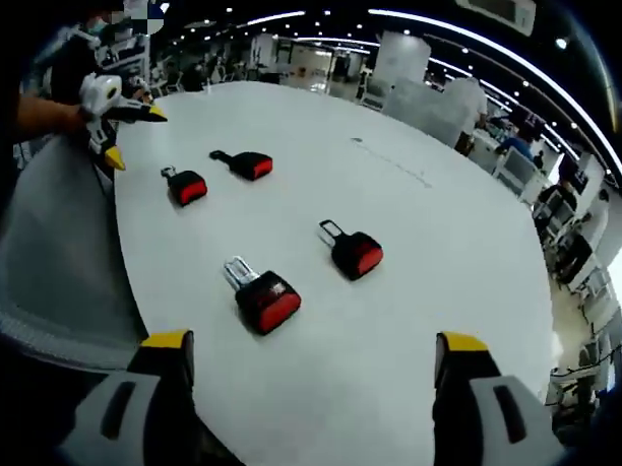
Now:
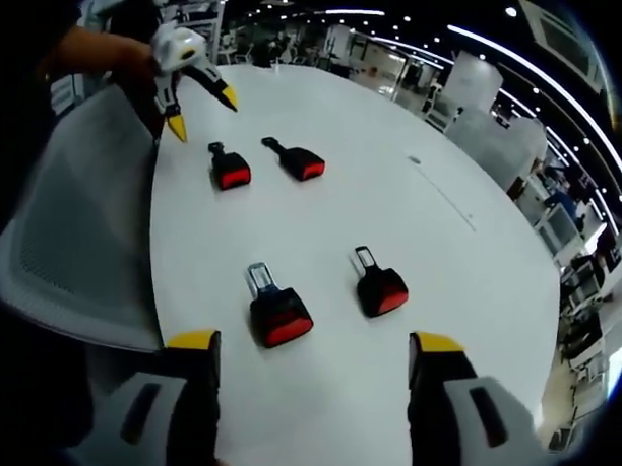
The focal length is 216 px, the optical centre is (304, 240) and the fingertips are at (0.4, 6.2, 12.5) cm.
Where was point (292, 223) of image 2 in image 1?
[255, 218]
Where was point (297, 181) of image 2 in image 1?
[249, 181]
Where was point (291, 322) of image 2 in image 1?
[278, 302]
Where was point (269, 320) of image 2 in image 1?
[257, 306]
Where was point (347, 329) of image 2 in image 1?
[333, 297]
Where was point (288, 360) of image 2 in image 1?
[284, 340]
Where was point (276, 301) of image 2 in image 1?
[258, 286]
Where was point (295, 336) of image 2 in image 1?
[287, 315]
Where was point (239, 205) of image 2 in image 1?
[201, 215]
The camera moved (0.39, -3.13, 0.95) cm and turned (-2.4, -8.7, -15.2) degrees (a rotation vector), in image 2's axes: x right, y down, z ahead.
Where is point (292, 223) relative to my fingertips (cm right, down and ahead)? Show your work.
Same point in image 1: (255, 218)
Lens distortion: too large to triangulate
Depth ≈ 28.2 cm
Right of the camera = (x - centre x) × depth / focal length = (292 - 304) × 28.2 / 216 = -1.6 cm
Down from the camera = (y - centre y) × depth / focal length = (223 - 240) × 28.2 / 216 = -2.2 cm
Offset = (right, down, depth) - fingertips = (-1.6, -2.2, 28.2) - (0.4, 6.2, 12.5) = (-2.0, -8.4, 15.7) cm
Would the fingertips close on that exact spot? no
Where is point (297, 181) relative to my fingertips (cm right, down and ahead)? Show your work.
Same point in image 1: (249, 181)
Lens distortion: too large to triangulate
Depth ≈ 34.0 cm
Right of the camera ≈ -1.1 cm
Down from the camera ≈ -9.7 cm
Offset = (right, down, depth) - fingertips = (-1.1, -9.7, 34.0) - (0.4, 6.2, 12.5) = (-1.5, -15.9, 21.5) cm
Would the fingertips close on that exact spot? no
